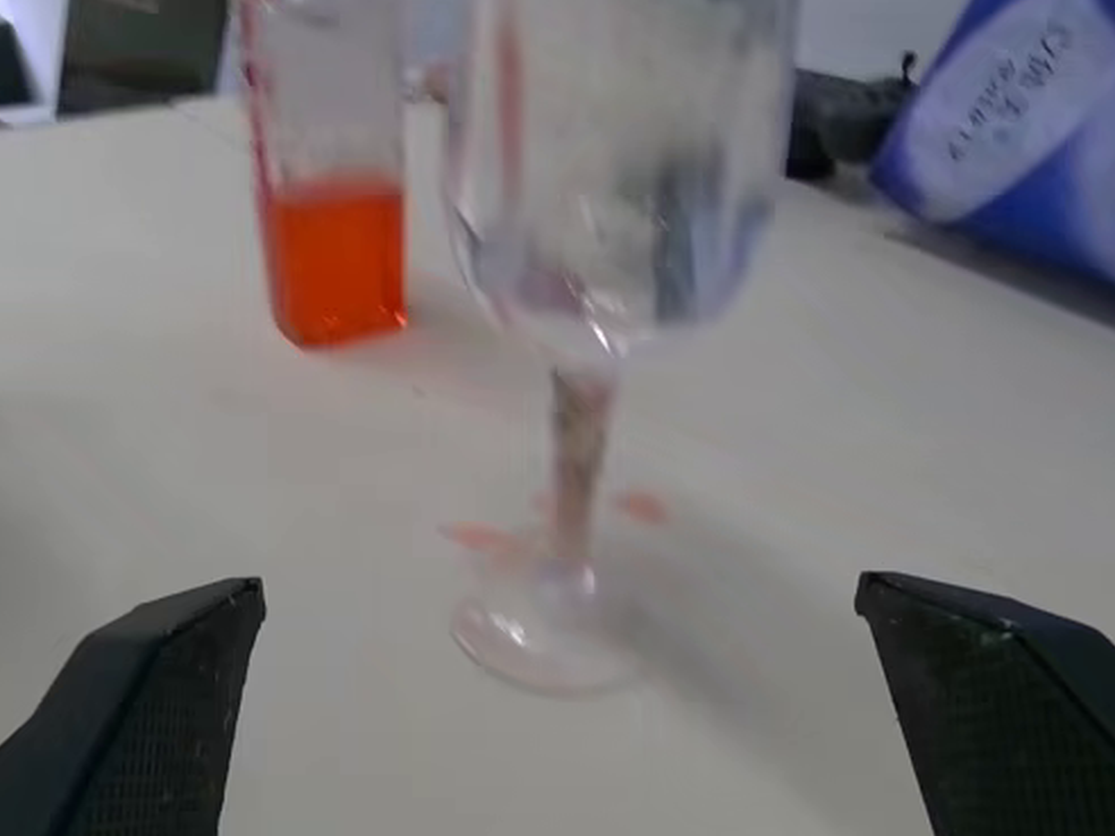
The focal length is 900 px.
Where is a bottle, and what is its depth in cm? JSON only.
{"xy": [320, 35], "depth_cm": 32.7}
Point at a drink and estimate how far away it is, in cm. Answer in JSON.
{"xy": [332, 232], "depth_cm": 37.4}
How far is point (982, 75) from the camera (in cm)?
47.1
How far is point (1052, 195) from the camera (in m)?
0.441
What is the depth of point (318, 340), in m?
0.402
